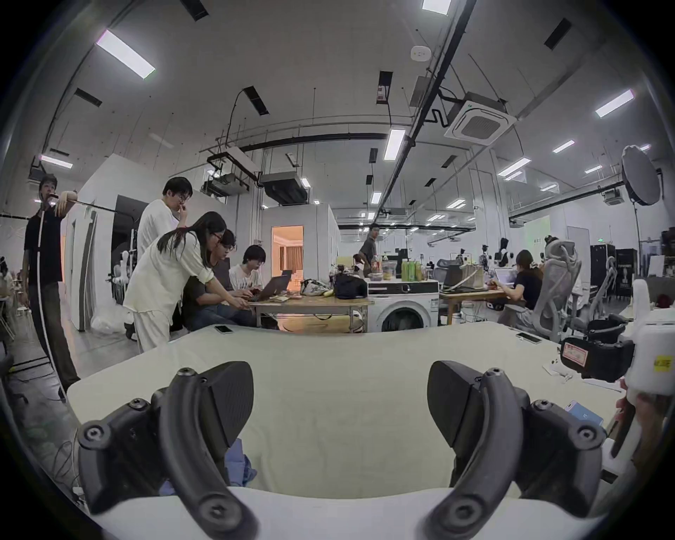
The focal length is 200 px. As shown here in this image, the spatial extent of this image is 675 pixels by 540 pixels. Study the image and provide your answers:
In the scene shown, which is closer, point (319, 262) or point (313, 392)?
point (313, 392)

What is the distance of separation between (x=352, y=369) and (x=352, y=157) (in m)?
7.676

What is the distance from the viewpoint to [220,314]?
4.637 ft

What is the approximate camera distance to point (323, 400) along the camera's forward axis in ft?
1.659

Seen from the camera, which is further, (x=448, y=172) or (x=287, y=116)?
(x=448, y=172)

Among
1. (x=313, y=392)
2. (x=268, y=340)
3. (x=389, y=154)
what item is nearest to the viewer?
(x=313, y=392)

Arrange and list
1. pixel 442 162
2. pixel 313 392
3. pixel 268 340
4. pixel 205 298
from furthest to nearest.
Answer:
pixel 442 162 > pixel 205 298 > pixel 268 340 > pixel 313 392

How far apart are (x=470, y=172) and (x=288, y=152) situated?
6.588m

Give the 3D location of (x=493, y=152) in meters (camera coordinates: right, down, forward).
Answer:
(5.630, -4.294, 4.976)

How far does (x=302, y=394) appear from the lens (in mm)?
526

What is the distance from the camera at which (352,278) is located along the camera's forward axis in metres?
1.470

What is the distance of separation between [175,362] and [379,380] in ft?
2.616

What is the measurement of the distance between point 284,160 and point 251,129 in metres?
2.042

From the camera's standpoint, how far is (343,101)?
12.796 ft

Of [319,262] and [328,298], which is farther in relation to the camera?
[319,262]

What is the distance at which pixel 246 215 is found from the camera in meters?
5.827

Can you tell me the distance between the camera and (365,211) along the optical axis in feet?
28.692

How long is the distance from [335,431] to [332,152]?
300.38 inches

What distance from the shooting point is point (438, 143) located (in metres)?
5.445

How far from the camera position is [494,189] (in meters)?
5.104

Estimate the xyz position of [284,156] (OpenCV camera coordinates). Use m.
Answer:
(-1.967, -4.170, 6.430)

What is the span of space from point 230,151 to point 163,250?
142.42 inches

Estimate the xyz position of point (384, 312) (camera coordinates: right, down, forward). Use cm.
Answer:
(35.5, 32.2, 148.3)
